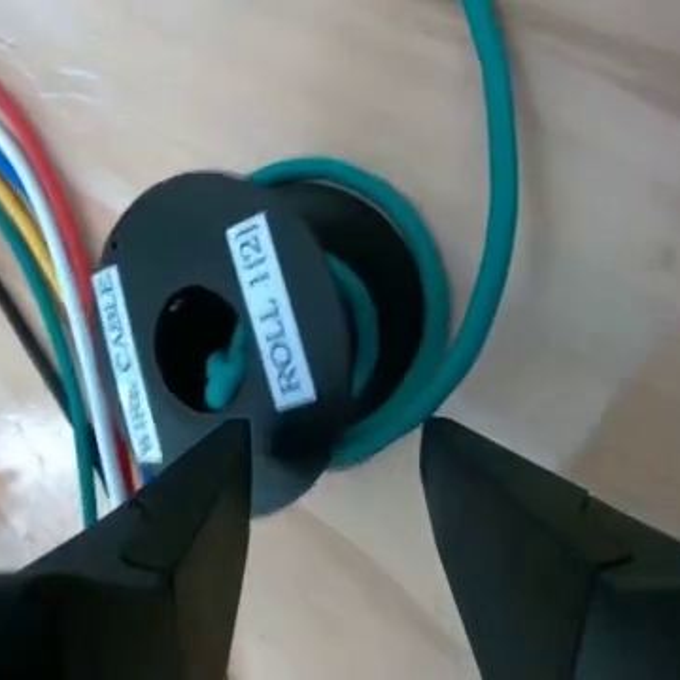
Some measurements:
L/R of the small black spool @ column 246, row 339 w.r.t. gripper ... left
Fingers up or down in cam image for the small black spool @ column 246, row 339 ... up
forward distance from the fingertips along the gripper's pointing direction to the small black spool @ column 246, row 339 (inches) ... 0.5
